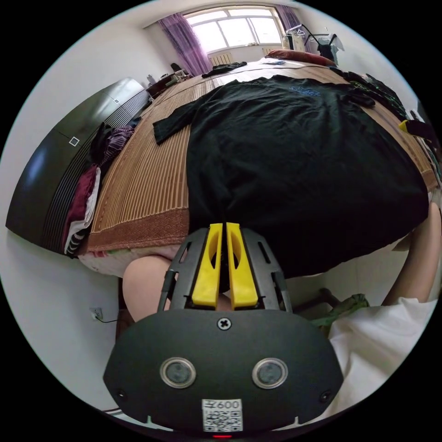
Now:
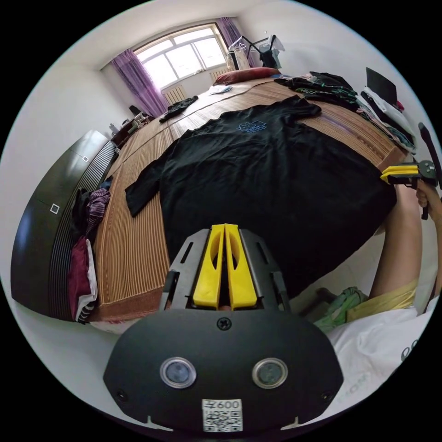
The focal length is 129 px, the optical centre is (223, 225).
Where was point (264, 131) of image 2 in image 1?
[318, 97]
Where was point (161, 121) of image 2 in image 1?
[203, 76]
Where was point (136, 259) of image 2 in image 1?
[143, 183]
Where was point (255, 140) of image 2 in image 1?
[308, 99]
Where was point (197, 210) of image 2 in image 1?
[232, 137]
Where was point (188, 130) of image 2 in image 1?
[235, 80]
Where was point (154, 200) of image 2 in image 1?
[184, 129]
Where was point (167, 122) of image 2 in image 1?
[210, 77]
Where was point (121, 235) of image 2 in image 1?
[135, 162]
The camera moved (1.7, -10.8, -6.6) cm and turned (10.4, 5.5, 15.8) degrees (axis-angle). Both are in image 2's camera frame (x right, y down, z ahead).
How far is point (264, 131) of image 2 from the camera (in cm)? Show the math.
In image 1: (318, 97)
Lens distortion: too large to triangulate
Depth by eye ≈ 41.5 cm
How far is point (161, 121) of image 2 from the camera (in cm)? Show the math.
In image 1: (203, 76)
Lens distortion: too large to triangulate
Depth by eye ≈ 101.7 cm
